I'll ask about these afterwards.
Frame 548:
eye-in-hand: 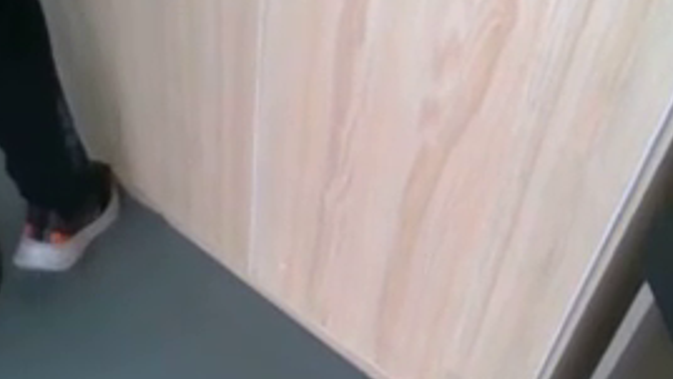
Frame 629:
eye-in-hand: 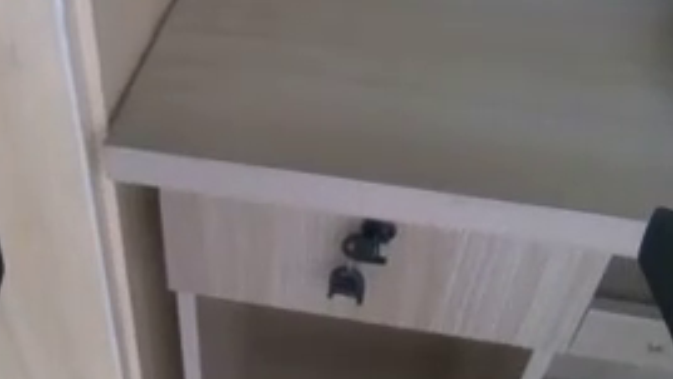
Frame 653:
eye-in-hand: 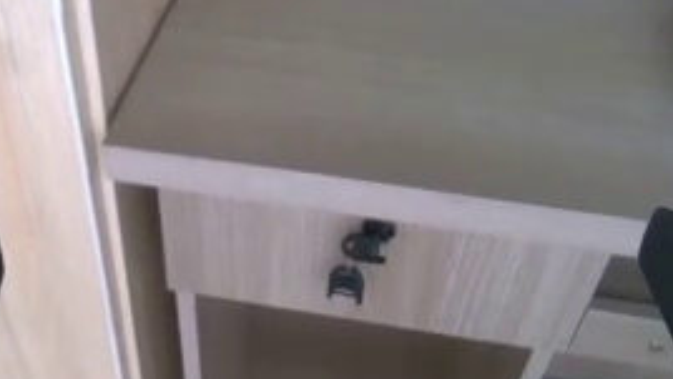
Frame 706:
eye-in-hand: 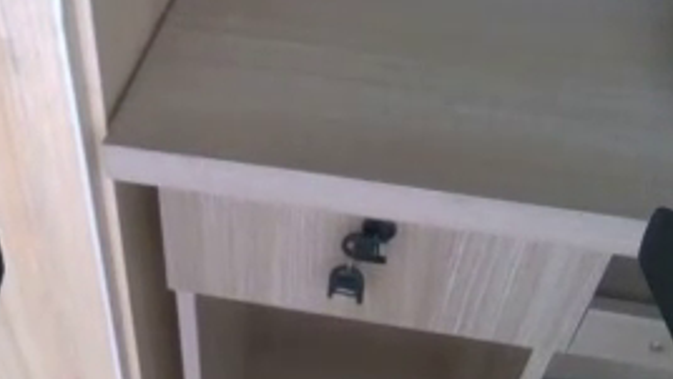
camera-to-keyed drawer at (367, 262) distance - 20 inches
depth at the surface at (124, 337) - 24 inches
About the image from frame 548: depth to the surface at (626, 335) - 33 inches
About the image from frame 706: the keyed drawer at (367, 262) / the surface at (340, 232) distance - 1 inch
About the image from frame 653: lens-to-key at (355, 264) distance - 21 inches
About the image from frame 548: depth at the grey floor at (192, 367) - 43 inches
